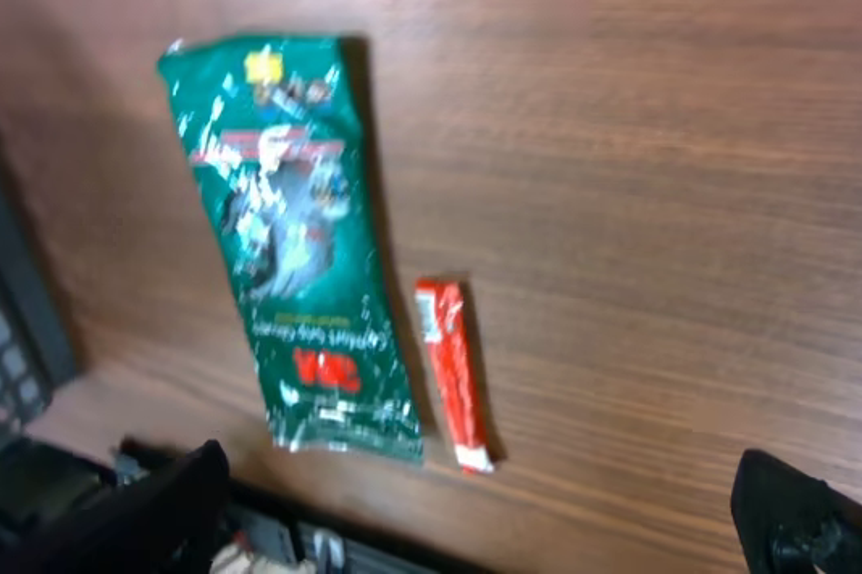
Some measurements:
Compute the x-y correction (end-effector frame, no approach) needed to point the gripper at the green packet at 262,95.
Left by 12.6 cm, up by 4.5 cm.
How far past the fingertips, in the pointing direction, is the red packet at 438,294?
Approx. 22.1 cm.
If we only count the gripper's forward direction, how far is the green packet at 262,95 from the fingertips?
Approx. 24.0 cm.
hand lined up w/ the red packet at 438,294 to within 3 cm? Return a boolean.
False
